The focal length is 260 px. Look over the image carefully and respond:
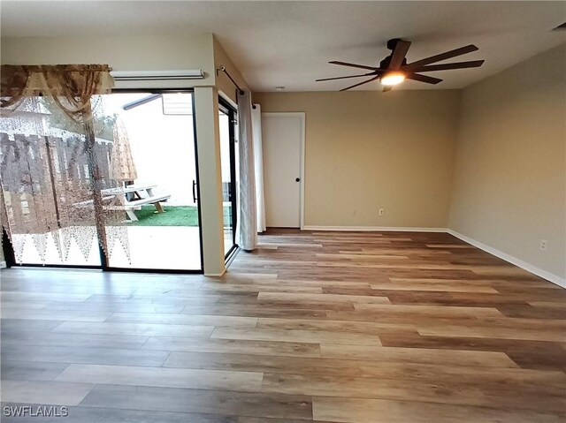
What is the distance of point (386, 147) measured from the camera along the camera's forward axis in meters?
4.66

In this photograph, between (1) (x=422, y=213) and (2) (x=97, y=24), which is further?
(1) (x=422, y=213)

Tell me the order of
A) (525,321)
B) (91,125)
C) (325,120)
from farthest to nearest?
1. (325,120)
2. (91,125)
3. (525,321)

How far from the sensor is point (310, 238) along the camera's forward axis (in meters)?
4.41

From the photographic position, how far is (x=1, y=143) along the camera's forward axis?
2.56 m

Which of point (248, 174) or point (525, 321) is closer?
point (525, 321)

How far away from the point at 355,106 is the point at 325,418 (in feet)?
14.9

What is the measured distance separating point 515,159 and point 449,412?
135 inches

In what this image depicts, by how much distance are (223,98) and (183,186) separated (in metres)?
1.54

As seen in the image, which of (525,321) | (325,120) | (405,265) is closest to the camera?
(525,321)

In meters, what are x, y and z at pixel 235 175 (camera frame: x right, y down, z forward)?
(-0.71, -0.54, 3.82)

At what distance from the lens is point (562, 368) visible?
5.28 ft

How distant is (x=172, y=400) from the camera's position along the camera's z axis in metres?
1.39

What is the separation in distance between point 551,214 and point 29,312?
533cm

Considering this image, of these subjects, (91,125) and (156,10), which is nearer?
(156,10)

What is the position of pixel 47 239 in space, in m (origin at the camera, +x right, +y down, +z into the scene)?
(-2.60, 0.31, 2.82)

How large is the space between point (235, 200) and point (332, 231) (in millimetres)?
1995

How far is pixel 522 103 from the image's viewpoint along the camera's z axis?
127 inches

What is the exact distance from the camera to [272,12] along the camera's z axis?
7.06 ft

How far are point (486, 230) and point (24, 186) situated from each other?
19.3ft

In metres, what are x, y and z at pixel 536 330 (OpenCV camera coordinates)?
(1.96, 0.92, 1.98)

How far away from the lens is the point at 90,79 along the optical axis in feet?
8.30

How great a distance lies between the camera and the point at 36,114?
8.34 feet
